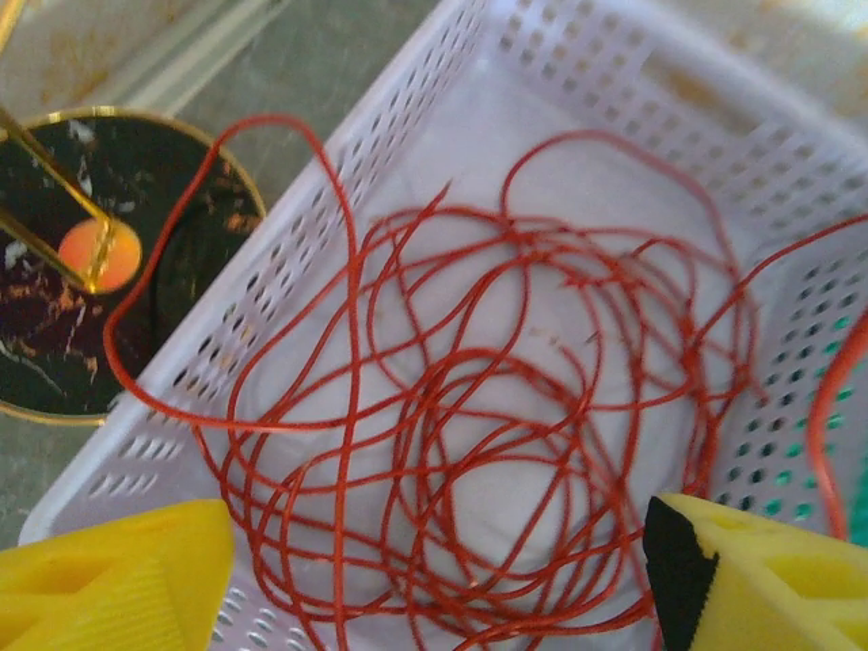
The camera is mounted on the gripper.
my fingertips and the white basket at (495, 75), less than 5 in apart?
no
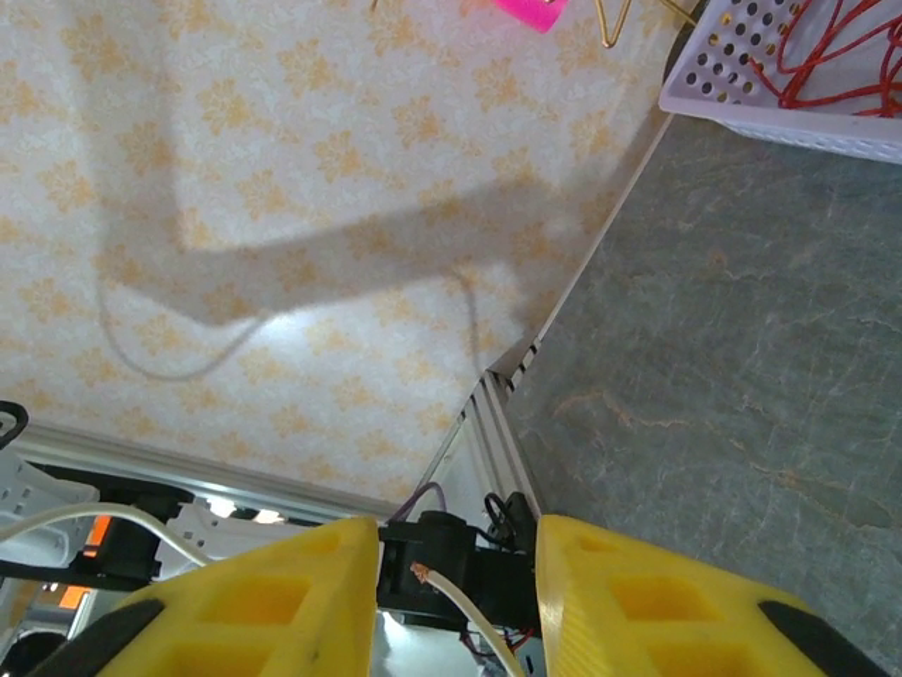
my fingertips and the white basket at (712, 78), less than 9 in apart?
no
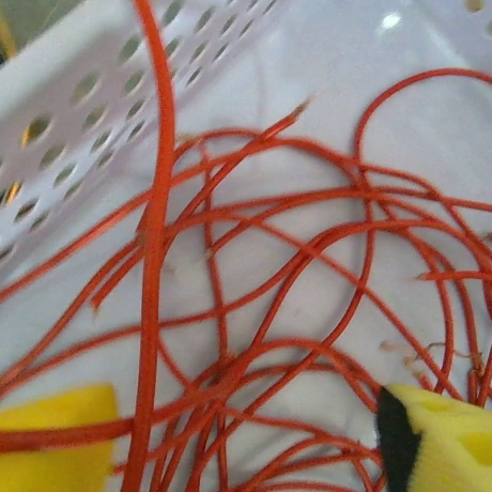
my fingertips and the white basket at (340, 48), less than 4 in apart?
no
